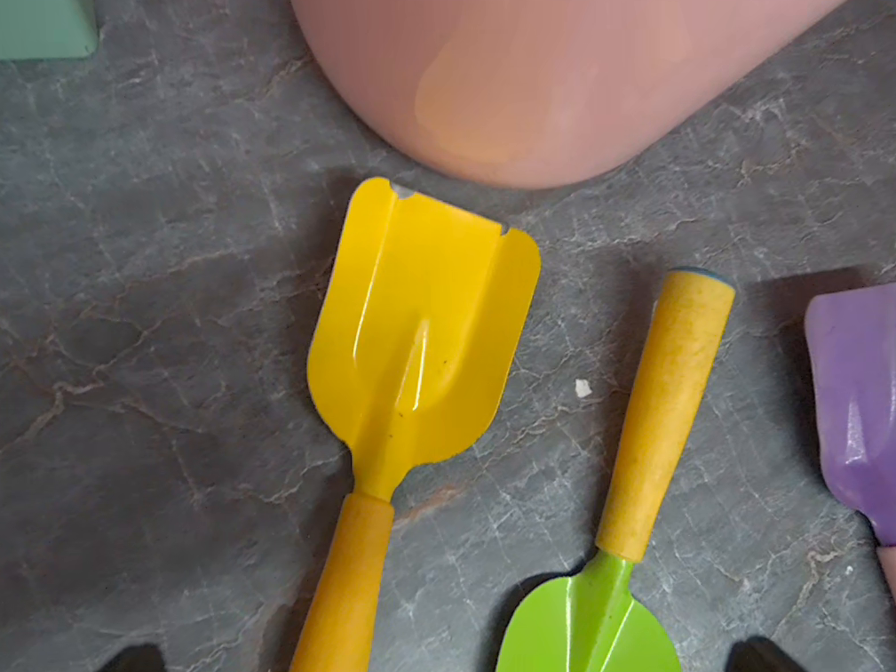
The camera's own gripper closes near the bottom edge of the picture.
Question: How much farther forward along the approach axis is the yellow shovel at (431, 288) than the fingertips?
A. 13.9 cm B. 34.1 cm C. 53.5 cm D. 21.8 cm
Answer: A

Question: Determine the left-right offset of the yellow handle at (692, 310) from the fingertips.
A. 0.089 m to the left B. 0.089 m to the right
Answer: B

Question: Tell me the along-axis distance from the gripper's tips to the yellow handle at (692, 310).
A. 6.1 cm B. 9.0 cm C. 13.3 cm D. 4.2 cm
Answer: C

